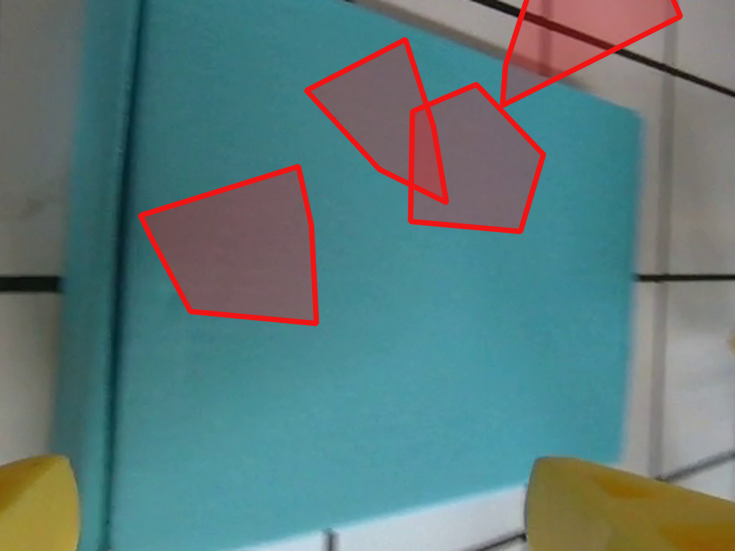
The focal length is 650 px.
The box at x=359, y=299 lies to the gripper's right.
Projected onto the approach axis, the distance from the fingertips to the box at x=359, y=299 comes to 71 millimeters.
